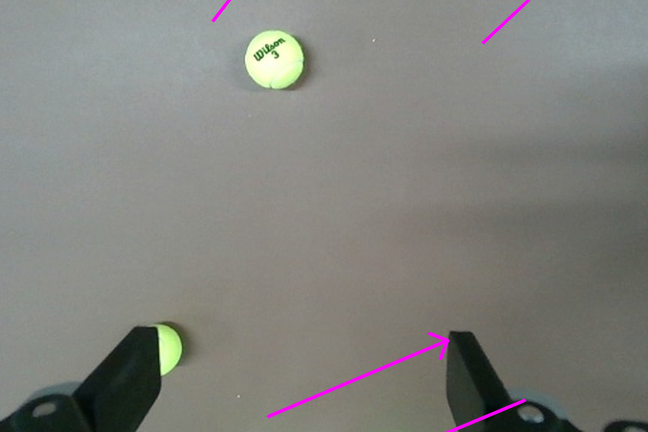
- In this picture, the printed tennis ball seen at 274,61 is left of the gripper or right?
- left
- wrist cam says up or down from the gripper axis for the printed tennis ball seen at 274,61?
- up
